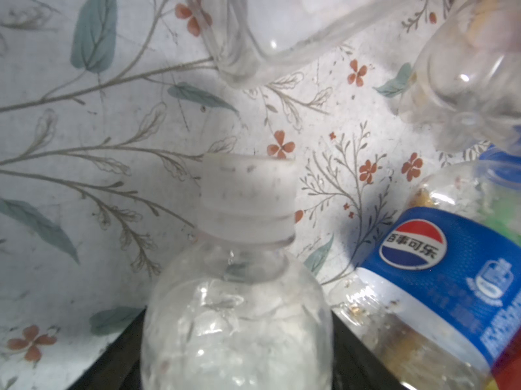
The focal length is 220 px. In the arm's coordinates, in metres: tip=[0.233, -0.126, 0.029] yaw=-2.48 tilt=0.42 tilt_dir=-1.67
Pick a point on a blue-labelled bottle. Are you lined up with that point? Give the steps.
Blue-labelled bottle: pixel (437, 299)
Spot straight below the gripper: (221, 294)
Gap right in the image ~ 0.077 m
Gap up in the image ~ 0.012 m (as if seen from straight overhead; perspective puts the point's pixel below the landing spot)
Image right, in the arm's axes = (cos(yaw), sin(yaw)) = (cos(-2.48), sin(-2.48)) = (-0.789, -0.614)
Image up, in the arm's axes = (-sin(yaw), cos(yaw)) = (0.614, -0.789)
Move = gap right * image right + gap up * image up = 0.077 * (-0.789, -0.614) + 0.012 * (0.614, -0.789) = (-0.053, -0.057) m
Goal = tip + move = (0.233, -0.126) + (-0.053, -0.057) = (0.180, -0.183) m
Length of the move = sqrt((-0.053)**2 + (-0.057)**2) = 0.078 m
Lined up (within 0.02 m)? 0.078 >= 0.02, so no
